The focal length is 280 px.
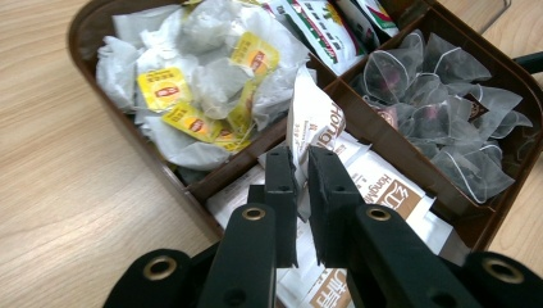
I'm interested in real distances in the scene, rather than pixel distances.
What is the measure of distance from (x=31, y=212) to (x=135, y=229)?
0.061 metres

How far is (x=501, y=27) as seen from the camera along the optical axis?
34.1cm

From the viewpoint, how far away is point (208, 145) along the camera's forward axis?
144mm

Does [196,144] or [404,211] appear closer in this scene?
[196,144]

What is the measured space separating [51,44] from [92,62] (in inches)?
3.30

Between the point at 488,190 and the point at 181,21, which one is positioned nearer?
the point at 488,190

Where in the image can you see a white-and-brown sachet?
(314, 126)

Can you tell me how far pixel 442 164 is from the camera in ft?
0.627

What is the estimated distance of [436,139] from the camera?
195mm

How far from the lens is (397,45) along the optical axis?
0.766 ft

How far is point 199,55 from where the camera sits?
0.195m

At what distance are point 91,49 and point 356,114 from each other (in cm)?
17.5

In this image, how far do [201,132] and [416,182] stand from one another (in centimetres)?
14.9

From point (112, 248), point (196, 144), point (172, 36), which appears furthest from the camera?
point (172, 36)

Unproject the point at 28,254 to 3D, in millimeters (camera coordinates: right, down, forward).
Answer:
(-139, 57, 158)

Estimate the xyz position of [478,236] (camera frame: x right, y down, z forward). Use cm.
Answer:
(12.4, 4.9, 16.6)

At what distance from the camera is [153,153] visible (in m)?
0.132

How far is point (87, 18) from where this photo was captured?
160 millimetres
